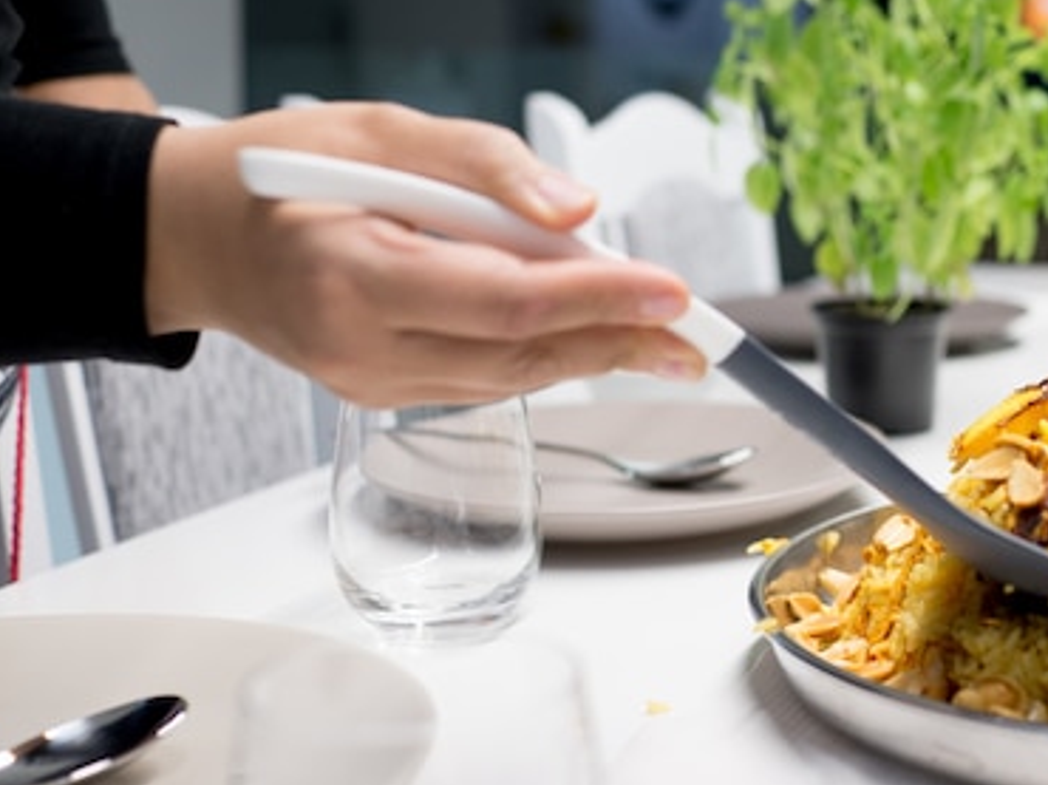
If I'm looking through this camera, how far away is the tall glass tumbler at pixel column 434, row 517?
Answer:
Around 109.2 cm.
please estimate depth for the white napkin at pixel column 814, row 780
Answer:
It's 96.1 cm away.
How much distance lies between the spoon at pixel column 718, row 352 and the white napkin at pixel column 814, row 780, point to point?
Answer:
roughly 17.7 cm
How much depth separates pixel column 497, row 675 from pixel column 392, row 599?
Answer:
That's about 34.6 cm.
